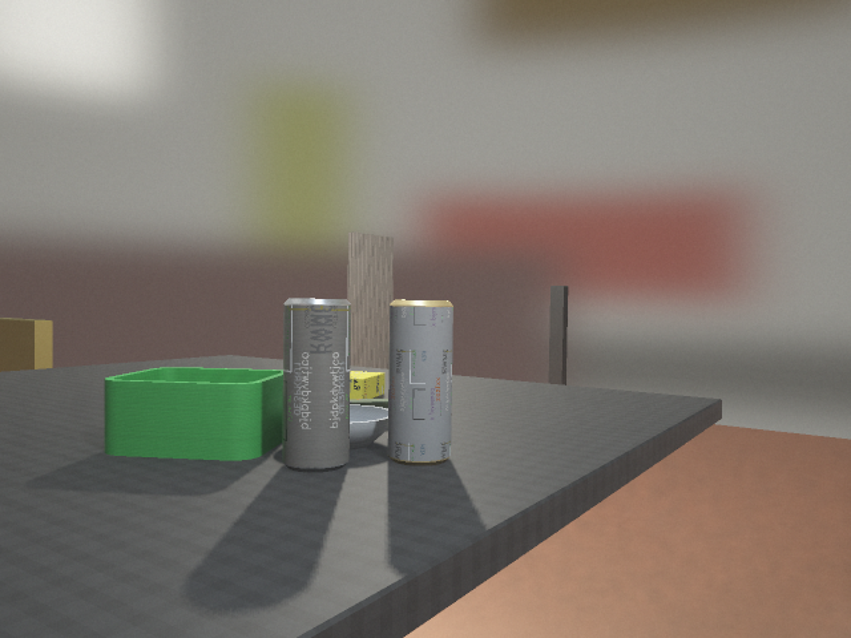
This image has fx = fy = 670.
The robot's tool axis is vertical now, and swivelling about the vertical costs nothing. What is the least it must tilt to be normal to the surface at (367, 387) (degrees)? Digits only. 90
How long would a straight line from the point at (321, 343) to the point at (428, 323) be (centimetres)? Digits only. 9
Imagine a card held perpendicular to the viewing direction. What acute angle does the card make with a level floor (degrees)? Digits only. 88
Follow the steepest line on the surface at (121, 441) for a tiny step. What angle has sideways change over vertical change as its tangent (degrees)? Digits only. 0
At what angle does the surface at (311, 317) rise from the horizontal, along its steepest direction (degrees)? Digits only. 90
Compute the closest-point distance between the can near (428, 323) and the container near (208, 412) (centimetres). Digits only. 11
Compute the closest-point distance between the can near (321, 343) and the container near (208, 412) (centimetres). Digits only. 3
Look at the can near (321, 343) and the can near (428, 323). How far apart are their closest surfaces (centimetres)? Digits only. 3
